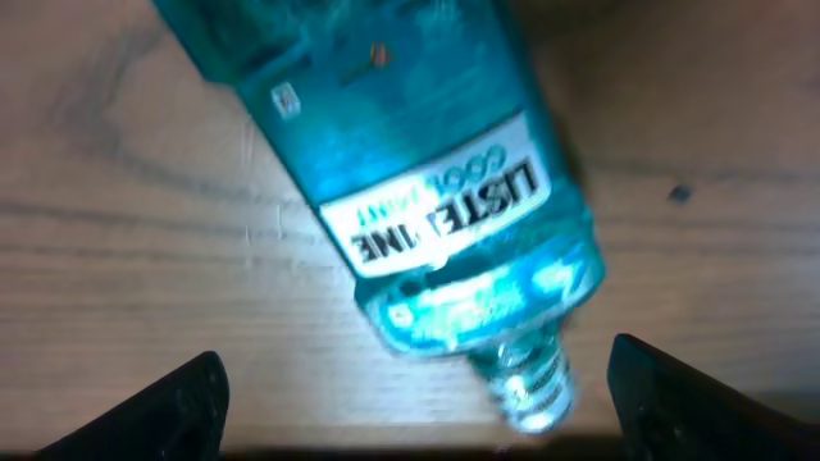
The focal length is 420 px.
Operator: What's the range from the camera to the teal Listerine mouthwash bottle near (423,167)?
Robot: Roughly 3.9 in.
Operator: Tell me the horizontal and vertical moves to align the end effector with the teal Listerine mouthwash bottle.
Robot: Right 0.2 in, then up 1.7 in.
